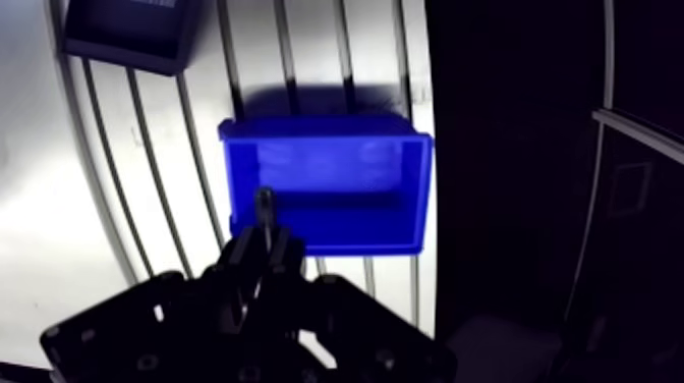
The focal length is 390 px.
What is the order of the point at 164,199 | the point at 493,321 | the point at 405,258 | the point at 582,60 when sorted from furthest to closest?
the point at 582,60 → the point at 493,321 → the point at 405,258 → the point at 164,199

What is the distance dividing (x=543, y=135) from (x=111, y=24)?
1432mm

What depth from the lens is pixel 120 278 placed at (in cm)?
40.0

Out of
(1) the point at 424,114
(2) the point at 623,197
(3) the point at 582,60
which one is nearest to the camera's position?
(1) the point at 424,114

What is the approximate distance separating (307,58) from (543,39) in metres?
1.220

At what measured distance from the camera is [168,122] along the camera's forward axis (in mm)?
339

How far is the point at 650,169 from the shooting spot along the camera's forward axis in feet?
4.504

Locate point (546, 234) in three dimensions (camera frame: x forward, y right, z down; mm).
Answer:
(1512, 899, 141)

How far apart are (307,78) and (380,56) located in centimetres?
6.6

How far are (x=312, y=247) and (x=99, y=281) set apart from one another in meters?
0.288

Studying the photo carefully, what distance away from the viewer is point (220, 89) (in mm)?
328

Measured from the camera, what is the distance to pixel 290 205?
1.230 ft

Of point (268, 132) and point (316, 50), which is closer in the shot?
point (268, 132)

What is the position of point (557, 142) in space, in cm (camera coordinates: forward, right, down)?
(133.3, 85.3, -23.3)

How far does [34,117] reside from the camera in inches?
12.39

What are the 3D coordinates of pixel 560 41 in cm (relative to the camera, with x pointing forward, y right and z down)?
(116.3, 80.9, -58.5)

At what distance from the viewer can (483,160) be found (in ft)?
4.431

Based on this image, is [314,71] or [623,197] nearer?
[314,71]

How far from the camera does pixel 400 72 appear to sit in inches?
13.22

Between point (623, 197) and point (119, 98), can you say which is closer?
point (119, 98)

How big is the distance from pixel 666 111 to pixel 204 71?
158.4cm

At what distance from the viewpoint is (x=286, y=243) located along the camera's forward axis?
157 millimetres

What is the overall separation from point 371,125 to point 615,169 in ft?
5.258
